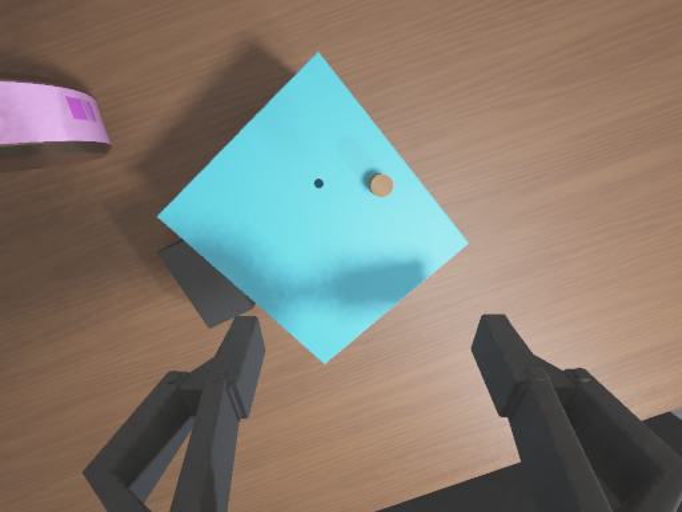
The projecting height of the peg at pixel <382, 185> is 0.007 m.
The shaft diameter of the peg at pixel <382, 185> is 0.011 m.
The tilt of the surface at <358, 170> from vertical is 90 degrees.
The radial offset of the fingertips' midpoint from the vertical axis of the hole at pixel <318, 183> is 0.067 m.
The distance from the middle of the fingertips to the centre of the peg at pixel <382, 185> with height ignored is 0.063 m.
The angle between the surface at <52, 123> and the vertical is 28 degrees.
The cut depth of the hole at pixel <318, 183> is 0.008 m.
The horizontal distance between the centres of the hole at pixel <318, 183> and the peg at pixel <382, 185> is 0.030 m.
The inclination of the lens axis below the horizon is 72 degrees.
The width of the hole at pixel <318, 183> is 0.005 m.
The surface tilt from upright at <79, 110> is 6 degrees.
